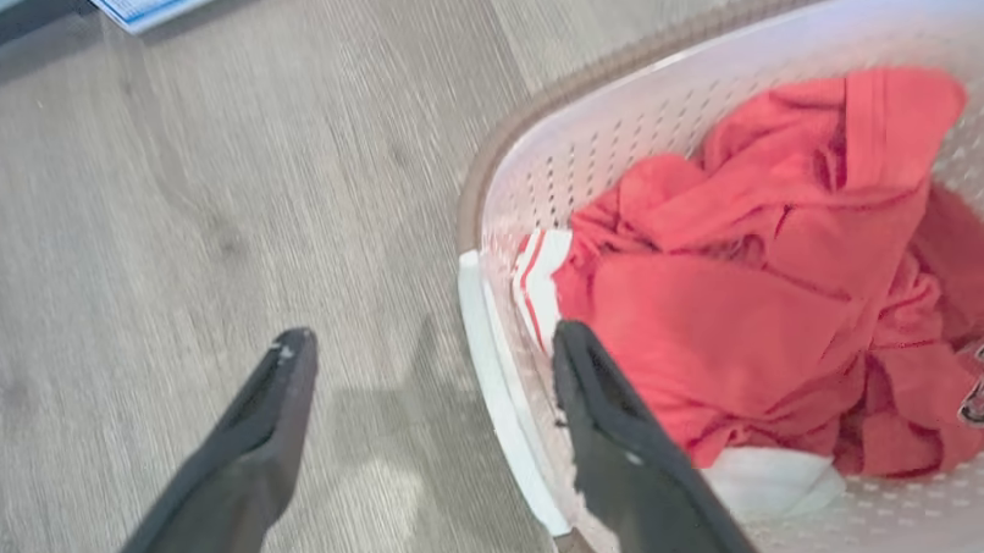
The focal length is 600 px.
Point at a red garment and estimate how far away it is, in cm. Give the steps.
Position in the image: (795, 291)
Edge pixels: (733, 113), (851, 472)
Size in the image = √((851 - 733)² + (472 - 113)²) = 378 px
Physical size ≈ 19.6 cm
Distance = focal length × physical size / size in the image = 600 × 19.6 / 378 = 31.1 cm
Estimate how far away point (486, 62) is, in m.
0.429
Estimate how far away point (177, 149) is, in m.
0.456
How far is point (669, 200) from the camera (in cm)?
31.6
